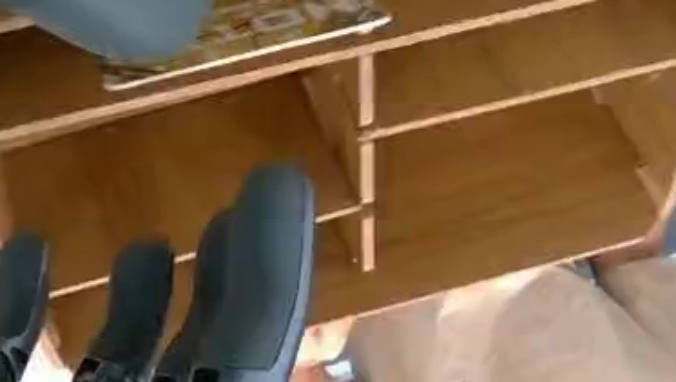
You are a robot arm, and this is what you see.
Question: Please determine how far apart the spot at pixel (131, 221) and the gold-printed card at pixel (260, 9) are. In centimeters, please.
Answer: 10

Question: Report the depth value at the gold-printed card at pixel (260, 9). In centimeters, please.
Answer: 16

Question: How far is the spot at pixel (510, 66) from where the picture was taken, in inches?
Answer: 9

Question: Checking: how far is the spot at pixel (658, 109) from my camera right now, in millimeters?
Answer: 272

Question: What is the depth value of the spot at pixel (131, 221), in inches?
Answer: 9

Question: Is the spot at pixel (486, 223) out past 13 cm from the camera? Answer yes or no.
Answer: yes

